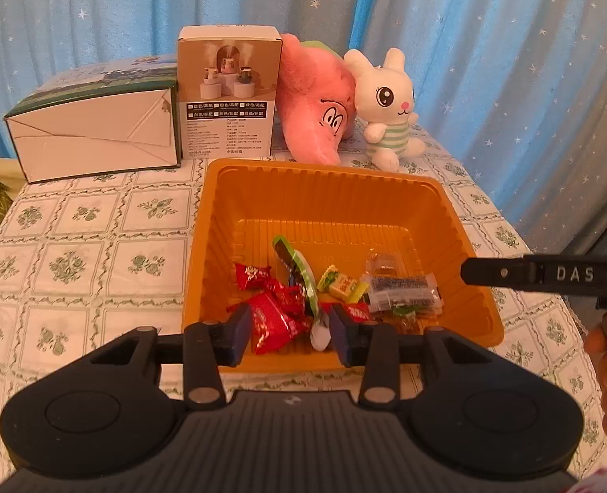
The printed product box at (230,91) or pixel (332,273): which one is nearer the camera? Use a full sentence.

Looking at the printed product box at (230,91) and pixel (332,273), the camera sits closer to pixel (332,273).

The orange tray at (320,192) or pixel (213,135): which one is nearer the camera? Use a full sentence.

Looking at the orange tray at (320,192) and pixel (213,135), the camera sits closer to the orange tray at (320,192).

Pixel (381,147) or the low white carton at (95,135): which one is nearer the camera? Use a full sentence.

Looking at pixel (381,147) and the low white carton at (95,135), the camera sits closer to the low white carton at (95,135).

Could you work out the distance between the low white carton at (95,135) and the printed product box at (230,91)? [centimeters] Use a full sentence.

The low white carton at (95,135) and the printed product box at (230,91) are 19.7 centimetres apart.

